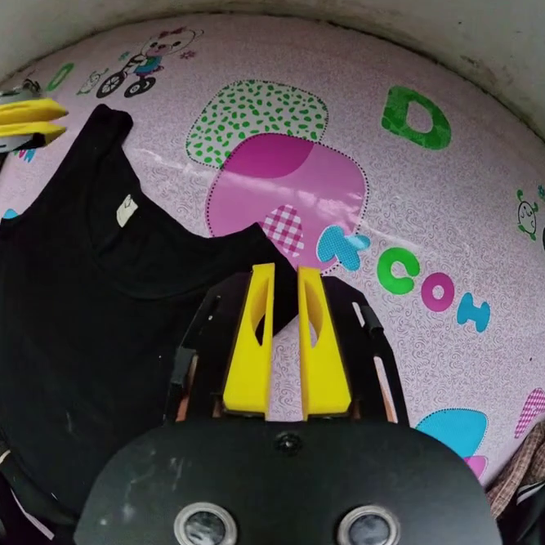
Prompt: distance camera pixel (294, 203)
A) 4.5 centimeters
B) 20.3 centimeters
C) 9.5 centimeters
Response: B

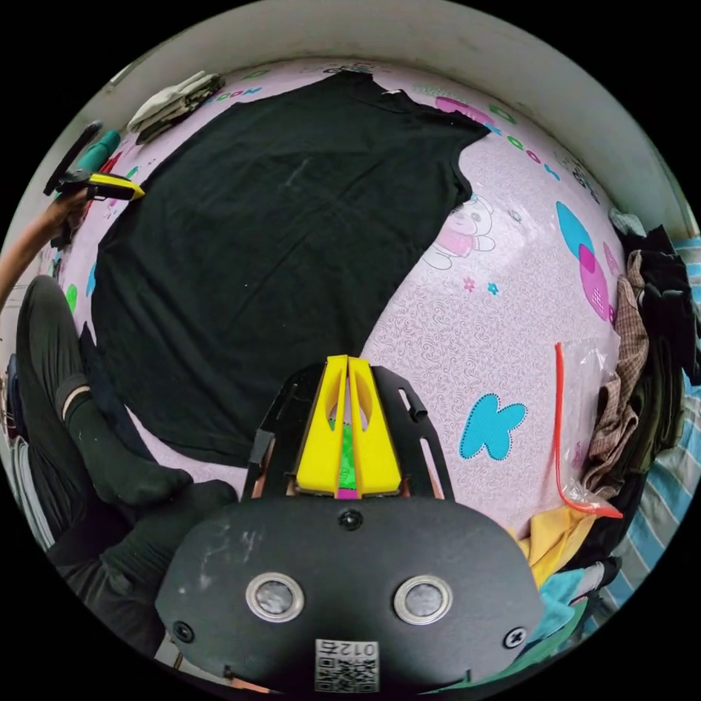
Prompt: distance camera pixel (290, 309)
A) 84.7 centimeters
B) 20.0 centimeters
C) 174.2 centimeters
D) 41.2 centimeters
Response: B

